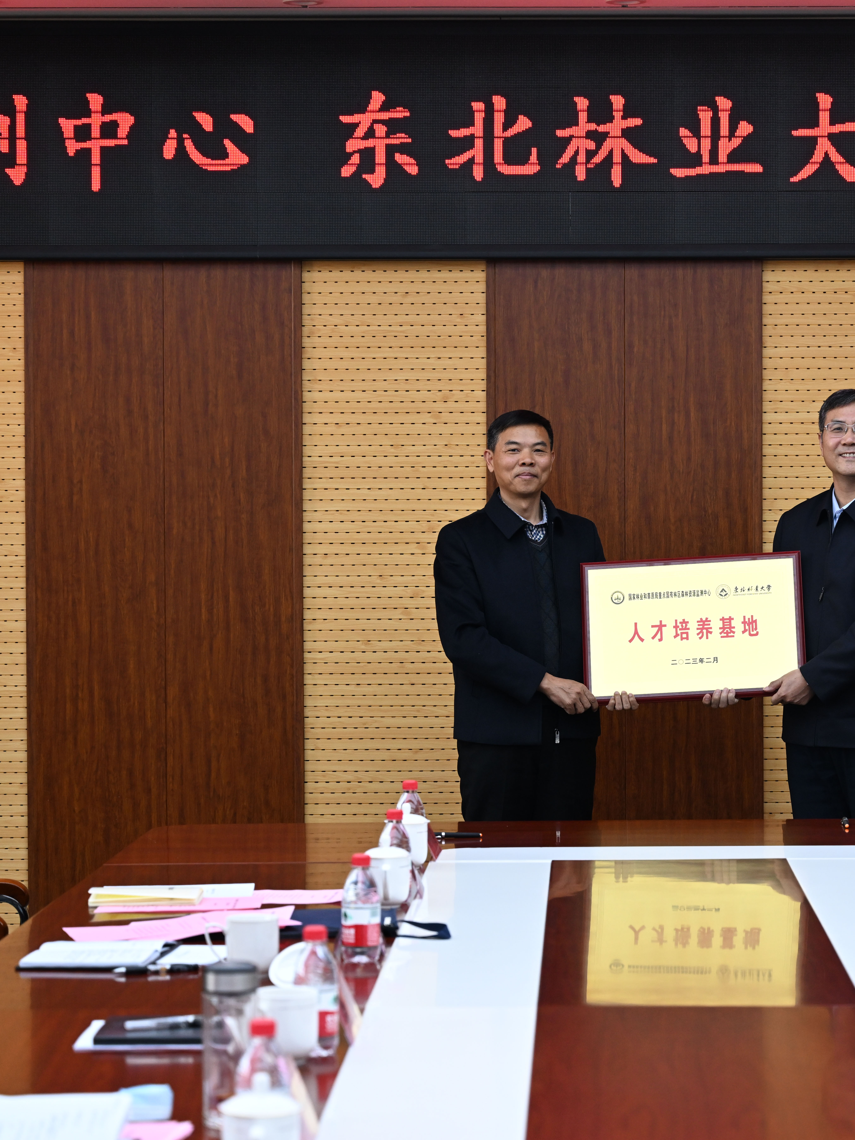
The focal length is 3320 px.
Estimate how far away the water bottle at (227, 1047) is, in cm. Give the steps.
Edges: (228, 960), (217, 1133)
Real size ≈ 21.2 cm
Apparent size = √((228 − 217)² + (1133 − 960)²) = 173 px
Distance = focal length × real size / apparent size = 3320 × 21.2 / 173 = 406.8 cm
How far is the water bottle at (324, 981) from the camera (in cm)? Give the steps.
Edges: (313, 924), (320, 1058)
Real size ≈ 18.4 cm
Apparent size = √((320 − 313)² + (1058 − 924)²) = 134 px
Distance = focal length × real size / apparent size = 3320 × 18.4 / 134 = 455.9 cm
